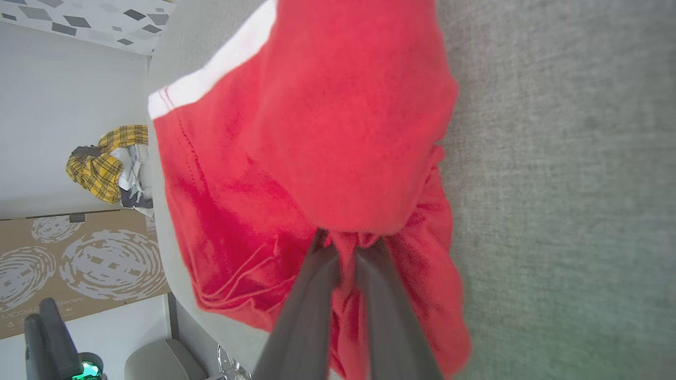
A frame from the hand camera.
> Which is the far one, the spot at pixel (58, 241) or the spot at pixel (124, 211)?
The spot at pixel (124, 211)
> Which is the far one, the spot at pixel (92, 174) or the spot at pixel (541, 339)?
The spot at pixel (92, 174)
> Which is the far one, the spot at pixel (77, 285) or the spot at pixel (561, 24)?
The spot at pixel (77, 285)
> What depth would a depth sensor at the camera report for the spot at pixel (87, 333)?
About 1.35 m
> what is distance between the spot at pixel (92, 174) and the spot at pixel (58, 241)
About 0.47 m
